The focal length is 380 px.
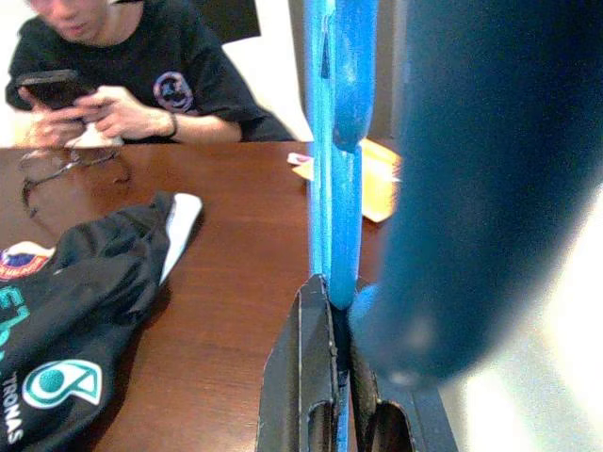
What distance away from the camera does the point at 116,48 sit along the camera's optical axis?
734 mm

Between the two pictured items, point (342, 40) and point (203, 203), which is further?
point (203, 203)

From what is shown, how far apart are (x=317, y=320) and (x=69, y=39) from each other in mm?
838

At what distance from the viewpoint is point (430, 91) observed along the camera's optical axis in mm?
42

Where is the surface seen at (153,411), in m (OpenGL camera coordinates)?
(-0.113, -0.147, -0.290)

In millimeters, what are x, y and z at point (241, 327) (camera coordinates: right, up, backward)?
(-51, -93, -332)

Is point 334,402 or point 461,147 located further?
point 334,402

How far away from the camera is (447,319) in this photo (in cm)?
5.6

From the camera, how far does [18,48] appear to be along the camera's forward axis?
0.728m

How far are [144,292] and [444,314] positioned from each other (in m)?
0.341

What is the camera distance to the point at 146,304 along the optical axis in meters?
0.346

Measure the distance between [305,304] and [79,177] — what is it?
60.6 centimetres

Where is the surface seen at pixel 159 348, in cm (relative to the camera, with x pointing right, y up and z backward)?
(-12.2, -11.1, -32.9)

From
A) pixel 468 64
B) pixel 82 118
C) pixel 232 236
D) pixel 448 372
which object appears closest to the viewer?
pixel 468 64

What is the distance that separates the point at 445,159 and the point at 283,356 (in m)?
0.049

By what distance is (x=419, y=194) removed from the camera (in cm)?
4.7

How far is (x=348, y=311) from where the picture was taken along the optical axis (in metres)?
0.082

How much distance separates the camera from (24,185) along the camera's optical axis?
57.5cm

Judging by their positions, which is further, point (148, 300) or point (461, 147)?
point (148, 300)

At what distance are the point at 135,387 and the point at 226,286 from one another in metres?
0.114

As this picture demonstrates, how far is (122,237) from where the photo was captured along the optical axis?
1.299 ft

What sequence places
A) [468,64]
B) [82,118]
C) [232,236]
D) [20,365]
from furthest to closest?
1. [82,118]
2. [232,236]
3. [20,365]
4. [468,64]

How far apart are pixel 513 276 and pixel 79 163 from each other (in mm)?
685
